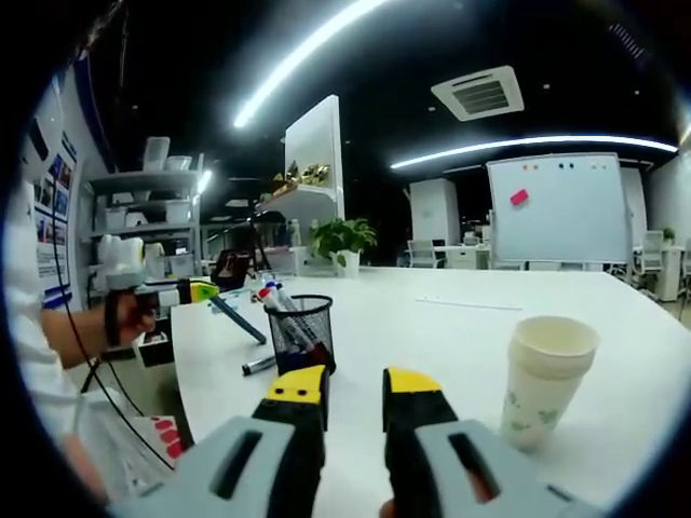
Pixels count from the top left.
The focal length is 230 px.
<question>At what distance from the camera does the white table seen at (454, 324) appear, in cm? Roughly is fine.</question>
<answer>The depth is 40 centimeters.</answer>
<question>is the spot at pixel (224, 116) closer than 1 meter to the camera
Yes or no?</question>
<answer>No</answer>
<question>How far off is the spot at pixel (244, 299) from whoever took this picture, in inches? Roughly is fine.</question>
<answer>It's 29 inches away.</answer>
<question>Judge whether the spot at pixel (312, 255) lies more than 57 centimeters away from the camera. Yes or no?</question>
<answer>Yes</answer>
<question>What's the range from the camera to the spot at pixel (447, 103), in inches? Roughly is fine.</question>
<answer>That's 80 inches.</answer>
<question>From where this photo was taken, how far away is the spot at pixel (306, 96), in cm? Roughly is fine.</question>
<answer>It's roughly 227 centimeters from the lens.</answer>
